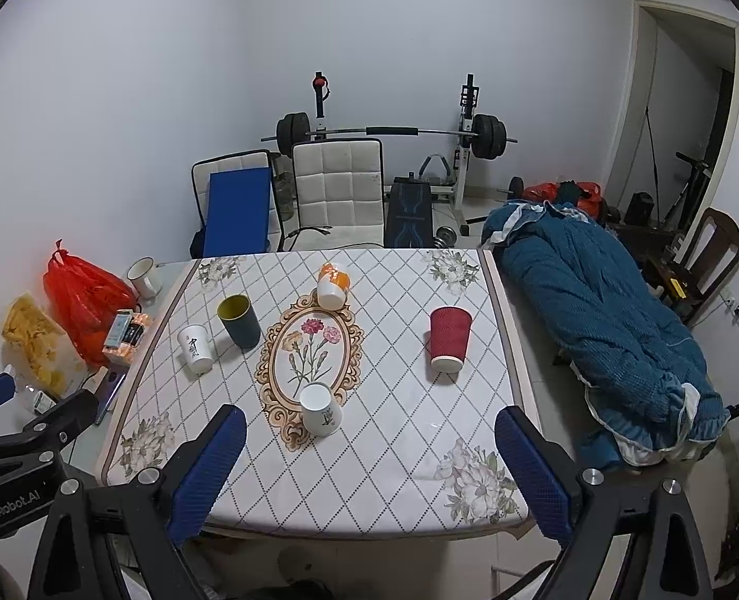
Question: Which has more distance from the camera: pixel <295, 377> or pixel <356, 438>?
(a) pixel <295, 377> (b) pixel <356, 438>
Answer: (a) pixel <295, 377>

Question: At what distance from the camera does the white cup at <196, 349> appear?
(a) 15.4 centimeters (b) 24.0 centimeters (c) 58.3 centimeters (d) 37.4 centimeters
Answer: (c) 58.3 centimeters

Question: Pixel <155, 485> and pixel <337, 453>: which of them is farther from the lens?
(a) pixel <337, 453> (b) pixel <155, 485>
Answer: (a) pixel <337, 453>

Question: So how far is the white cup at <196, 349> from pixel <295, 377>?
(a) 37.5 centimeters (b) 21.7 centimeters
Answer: (b) 21.7 centimeters

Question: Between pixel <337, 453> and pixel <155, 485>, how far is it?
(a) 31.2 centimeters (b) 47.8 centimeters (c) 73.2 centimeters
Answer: (b) 47.8 centimeters

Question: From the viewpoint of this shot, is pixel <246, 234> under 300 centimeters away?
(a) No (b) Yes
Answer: (b) Yes

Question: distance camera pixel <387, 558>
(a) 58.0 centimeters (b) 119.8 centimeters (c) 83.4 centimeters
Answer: (c) 83.4 centimeters

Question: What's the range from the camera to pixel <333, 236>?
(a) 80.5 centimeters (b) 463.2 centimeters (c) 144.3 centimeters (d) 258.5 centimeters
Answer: (c) 144.3 centimeters

